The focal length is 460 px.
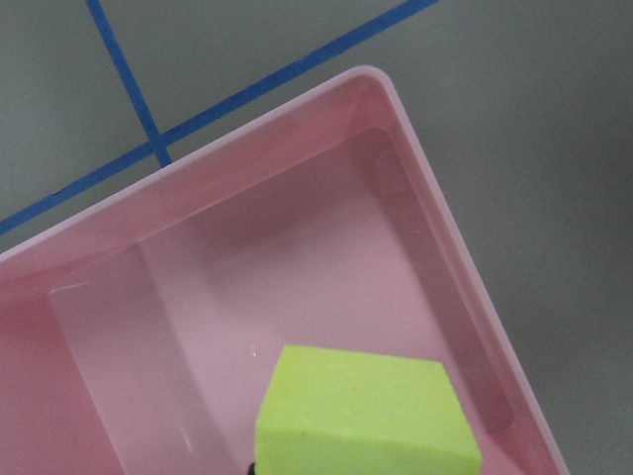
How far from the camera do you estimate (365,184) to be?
12.25 inches

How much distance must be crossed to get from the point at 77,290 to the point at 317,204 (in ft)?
0.69

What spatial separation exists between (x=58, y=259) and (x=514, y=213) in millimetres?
307

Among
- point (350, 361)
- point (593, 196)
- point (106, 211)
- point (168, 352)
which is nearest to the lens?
point (350, 361)

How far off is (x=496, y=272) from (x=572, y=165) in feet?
0.27

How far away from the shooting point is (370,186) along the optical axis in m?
0.31

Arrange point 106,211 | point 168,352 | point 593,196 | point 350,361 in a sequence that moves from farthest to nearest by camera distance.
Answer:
point 168,352, point 593,196, point 106,211, point 350,361

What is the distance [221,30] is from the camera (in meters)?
0.33

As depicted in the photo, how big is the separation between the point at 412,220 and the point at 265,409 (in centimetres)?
20.5

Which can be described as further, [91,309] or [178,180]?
[91,309]

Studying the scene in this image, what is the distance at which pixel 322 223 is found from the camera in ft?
1.05

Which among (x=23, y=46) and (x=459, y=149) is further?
(x=23, y=46)

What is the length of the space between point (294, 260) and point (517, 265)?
0.492 feet

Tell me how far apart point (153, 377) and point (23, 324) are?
0.11 meters

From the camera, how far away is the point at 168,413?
14.16 inches

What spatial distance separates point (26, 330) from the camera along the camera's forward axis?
0.35 m

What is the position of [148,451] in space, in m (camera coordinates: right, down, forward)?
(-0.135, 0.174, 0.367)

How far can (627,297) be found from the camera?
285 mm

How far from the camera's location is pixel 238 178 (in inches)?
11.76

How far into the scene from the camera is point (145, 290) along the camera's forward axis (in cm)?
35.5

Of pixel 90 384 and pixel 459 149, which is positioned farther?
pixel 90 384

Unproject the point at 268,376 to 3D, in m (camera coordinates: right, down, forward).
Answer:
(-0.036, 0.104, 0.339)

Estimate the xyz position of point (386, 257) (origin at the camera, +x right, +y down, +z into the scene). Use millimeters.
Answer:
(48, 15, 312)
